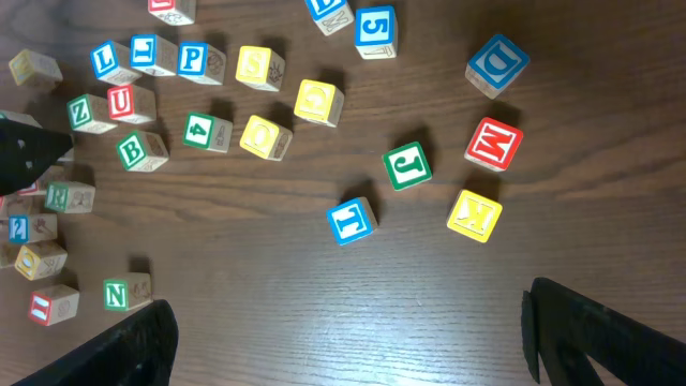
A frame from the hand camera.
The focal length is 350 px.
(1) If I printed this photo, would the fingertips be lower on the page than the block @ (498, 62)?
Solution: Yes.
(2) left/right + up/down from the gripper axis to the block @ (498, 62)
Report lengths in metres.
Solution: 0.112 metres to the right, 0.052 metres up.
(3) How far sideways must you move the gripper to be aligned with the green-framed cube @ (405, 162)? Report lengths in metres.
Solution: 0.049 metres to the right.
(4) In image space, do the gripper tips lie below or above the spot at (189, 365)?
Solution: Above.
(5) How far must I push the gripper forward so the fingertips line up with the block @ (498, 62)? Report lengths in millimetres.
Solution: 190 millimetres.
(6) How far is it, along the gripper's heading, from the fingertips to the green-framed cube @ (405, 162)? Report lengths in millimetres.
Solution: 178 millimetres.
